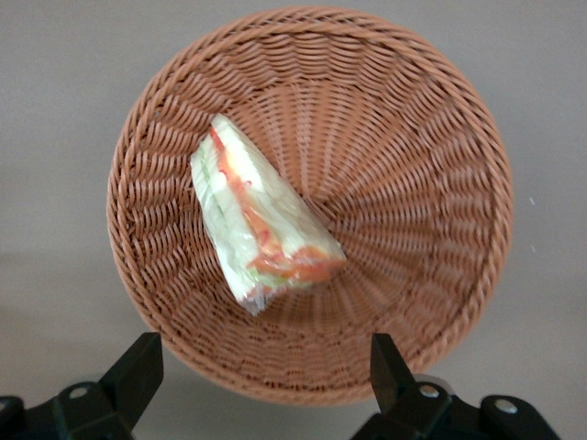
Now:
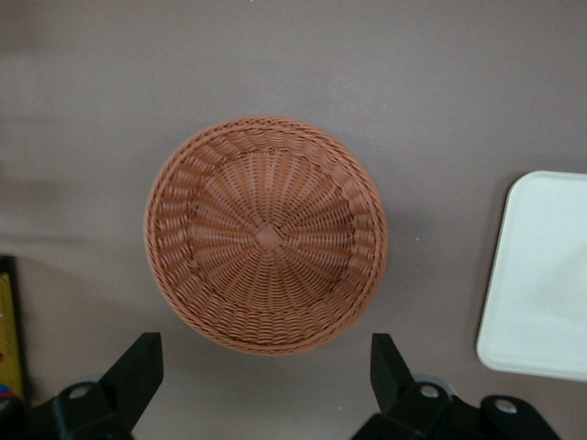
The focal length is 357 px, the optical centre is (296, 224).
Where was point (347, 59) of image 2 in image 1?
out of view
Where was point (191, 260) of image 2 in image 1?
[189, 269]
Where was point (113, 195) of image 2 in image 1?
[55, 181]
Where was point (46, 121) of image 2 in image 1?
out of view
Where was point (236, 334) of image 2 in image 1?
[272, 376]
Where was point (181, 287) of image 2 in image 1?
[178, 312]
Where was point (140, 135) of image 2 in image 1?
[88, 78]
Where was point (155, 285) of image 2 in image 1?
[137, 312]
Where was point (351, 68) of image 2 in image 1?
out of view
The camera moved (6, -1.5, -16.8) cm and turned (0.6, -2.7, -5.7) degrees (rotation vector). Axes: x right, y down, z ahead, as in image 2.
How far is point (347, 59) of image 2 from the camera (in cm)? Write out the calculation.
Match in image 1: out of view, so can't triangulate
Estimated depth ≈ 42.6 cm
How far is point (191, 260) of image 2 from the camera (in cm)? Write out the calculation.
Match in image 1: (189, 269)
Lens distortion: small
Without the rotation = (189, 269) rotated by (-0.6, 2.7, 5.7) degrees = (203, 262)
Disparity in x = 203 - 191 = 12 px
Pixels from centre = 203 - 296 = -93 px
Depth = (focal length * move right - pixels from centre * move ahead) / disparity = (357 * 6 - (-93) * (-16.8)) / 12 = (2142 - 1562.4) / 12 = 579.6 / 12 = 48.3 cm
